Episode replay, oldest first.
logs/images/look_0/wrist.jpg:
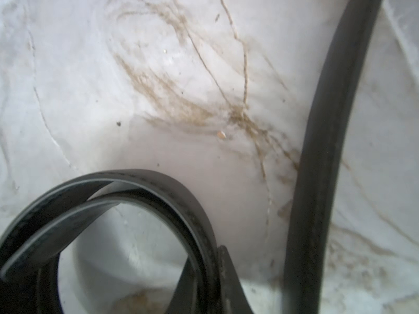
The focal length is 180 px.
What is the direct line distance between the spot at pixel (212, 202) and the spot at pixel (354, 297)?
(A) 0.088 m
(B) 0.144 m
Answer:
A
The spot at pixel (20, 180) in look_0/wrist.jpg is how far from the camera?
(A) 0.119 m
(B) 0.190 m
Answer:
A
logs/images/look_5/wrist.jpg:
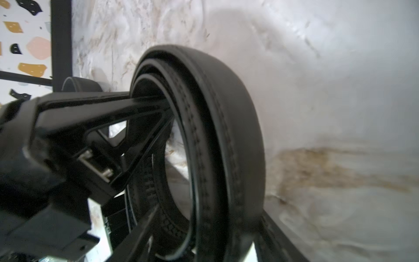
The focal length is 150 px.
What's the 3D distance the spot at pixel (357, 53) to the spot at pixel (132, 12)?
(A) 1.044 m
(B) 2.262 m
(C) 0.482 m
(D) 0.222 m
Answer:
D
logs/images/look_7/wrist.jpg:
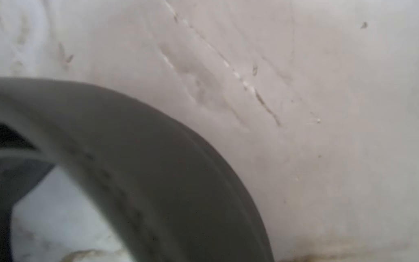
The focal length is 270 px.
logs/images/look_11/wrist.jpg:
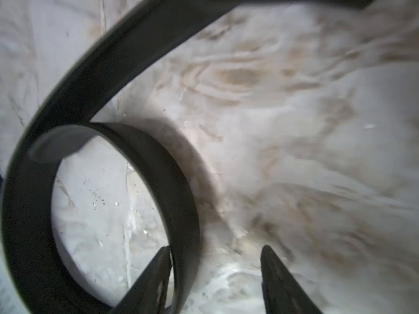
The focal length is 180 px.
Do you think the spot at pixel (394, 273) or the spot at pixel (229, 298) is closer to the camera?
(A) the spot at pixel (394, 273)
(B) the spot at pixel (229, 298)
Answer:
A
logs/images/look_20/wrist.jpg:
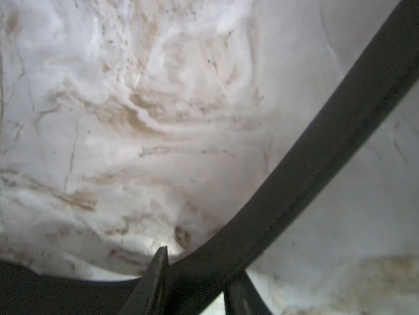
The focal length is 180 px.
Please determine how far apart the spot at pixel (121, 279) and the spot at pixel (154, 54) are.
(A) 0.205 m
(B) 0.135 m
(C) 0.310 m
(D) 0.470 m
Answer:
B
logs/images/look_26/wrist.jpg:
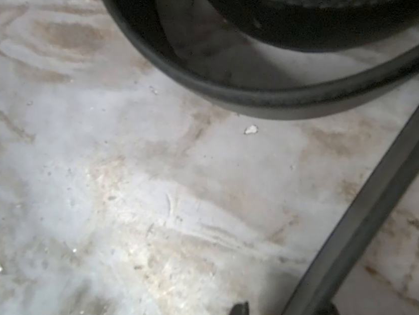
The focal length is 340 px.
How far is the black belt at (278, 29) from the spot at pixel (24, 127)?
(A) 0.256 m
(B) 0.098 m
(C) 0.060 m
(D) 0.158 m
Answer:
B
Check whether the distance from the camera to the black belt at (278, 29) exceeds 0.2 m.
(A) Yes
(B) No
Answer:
B
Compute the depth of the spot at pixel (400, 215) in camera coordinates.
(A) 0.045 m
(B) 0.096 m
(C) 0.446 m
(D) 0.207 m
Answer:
B
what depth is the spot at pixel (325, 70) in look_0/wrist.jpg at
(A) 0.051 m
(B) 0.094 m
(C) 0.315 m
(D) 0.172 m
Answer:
B
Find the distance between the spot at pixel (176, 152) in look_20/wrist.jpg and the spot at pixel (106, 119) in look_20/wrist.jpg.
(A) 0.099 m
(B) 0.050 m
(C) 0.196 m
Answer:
B
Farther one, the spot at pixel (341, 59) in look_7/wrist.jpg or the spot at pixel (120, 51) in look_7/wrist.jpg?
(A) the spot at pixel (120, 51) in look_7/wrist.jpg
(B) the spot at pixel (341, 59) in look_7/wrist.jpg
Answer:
A
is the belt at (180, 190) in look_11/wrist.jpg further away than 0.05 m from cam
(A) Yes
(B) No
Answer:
A
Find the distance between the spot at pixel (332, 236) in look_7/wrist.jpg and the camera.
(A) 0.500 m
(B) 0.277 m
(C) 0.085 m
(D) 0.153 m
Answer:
C
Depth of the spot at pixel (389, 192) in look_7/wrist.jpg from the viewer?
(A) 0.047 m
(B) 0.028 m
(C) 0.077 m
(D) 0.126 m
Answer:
C
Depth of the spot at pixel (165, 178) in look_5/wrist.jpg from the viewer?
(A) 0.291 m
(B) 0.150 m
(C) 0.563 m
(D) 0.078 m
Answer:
B
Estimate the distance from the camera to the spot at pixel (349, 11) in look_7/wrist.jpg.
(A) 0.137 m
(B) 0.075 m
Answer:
B
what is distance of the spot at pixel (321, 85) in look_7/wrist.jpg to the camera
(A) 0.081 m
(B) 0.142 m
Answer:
A
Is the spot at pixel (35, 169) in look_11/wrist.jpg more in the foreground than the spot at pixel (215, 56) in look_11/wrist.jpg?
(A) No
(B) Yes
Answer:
A
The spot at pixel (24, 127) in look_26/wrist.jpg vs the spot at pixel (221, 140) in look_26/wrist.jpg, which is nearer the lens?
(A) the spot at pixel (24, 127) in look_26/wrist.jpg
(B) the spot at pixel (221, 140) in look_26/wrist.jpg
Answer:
B
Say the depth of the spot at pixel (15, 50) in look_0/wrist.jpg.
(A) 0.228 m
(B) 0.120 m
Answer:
B
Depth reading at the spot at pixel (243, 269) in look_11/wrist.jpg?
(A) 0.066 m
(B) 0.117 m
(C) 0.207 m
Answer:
B
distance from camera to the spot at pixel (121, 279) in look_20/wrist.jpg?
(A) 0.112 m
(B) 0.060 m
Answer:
A
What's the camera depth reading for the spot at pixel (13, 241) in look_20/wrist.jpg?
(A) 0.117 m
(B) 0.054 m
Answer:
A
